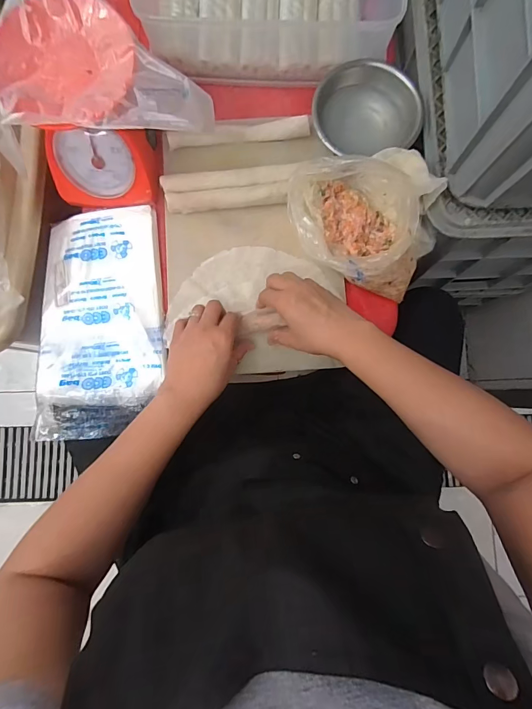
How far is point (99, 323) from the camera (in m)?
0.524
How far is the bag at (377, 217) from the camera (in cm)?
51.3
